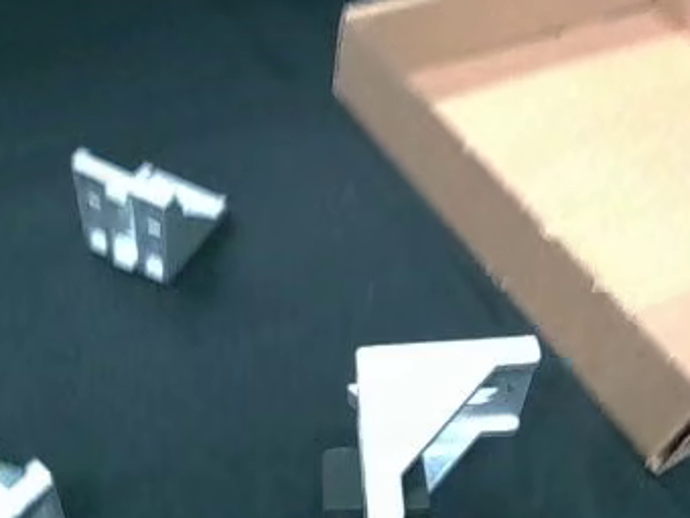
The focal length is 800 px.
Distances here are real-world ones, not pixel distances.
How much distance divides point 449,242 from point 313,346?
0.07 metres

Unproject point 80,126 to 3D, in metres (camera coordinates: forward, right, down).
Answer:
(0.313, -0.106, -0.053)

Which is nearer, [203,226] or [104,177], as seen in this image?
[104,177]

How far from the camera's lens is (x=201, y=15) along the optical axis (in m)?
0.37

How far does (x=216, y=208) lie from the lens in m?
0.28

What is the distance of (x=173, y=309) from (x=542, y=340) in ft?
0.41

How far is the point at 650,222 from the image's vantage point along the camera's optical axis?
1.048 feet

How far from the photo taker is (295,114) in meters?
0.33

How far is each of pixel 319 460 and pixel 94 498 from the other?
64 mm

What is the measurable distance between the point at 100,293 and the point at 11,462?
6.2cm

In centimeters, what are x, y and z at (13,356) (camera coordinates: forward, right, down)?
(24.6, -10.3, 3.0)

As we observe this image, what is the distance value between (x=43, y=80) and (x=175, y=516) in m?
0.20

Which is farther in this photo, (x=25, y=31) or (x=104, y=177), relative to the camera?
(x=25, y=31)

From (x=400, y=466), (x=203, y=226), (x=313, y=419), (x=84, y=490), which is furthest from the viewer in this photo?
(x=203, y=226)

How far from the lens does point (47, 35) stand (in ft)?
1.14

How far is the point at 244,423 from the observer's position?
243 mm

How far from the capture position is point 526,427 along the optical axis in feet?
0.84

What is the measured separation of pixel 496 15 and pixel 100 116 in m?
0.18

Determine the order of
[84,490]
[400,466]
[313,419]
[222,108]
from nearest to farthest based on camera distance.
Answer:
[400,466], [84,490], [313,419], [222,108]

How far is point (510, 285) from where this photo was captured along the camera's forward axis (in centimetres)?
28.4

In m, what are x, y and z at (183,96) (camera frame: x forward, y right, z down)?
(0.333, -0.069, -0.069)

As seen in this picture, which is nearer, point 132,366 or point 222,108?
point 132,366

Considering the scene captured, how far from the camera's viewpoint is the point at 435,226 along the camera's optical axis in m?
0.30
